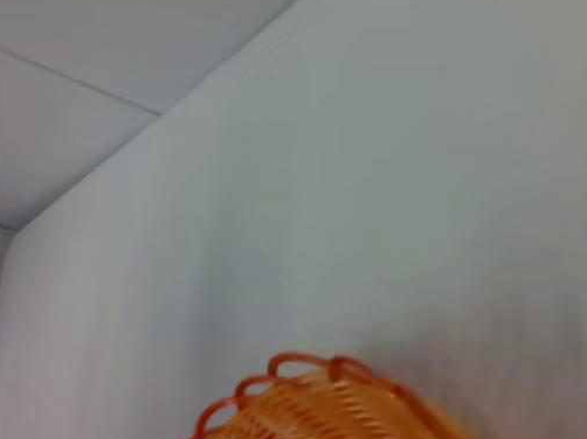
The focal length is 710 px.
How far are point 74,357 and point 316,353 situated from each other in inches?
12.83

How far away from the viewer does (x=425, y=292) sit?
0.287 meters

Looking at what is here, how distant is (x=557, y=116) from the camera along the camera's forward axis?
0.258 meters

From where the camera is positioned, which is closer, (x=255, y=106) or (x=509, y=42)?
(x=509, y=42)

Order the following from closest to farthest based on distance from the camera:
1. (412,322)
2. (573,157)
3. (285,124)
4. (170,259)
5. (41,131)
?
(573,157), (412,322), (285,124), (170,259), (41,131)

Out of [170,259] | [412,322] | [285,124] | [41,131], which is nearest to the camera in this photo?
[412,322]

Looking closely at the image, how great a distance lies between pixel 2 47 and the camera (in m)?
0.513

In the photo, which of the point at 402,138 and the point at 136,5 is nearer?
the point at 402,138

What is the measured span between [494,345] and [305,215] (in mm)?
145

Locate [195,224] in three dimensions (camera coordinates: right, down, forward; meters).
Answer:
(-0.066, 0.004, 0.477)

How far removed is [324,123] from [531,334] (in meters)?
0.181

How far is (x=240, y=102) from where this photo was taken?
47.4cm

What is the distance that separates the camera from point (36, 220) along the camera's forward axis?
81.5 centimetres

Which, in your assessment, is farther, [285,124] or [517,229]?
[285,124]

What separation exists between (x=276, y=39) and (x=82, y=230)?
314mm

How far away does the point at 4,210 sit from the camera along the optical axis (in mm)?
828

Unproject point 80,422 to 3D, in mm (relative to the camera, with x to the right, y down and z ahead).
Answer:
(-161, 153, 544)

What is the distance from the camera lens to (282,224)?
390 mm

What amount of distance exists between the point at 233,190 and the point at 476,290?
0.216 m

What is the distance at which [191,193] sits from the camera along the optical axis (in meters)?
0.498

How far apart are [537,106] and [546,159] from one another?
0.023 m

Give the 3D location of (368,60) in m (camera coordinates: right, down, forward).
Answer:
(0.039, -0.083, 0.366)

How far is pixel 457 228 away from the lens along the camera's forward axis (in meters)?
0.282
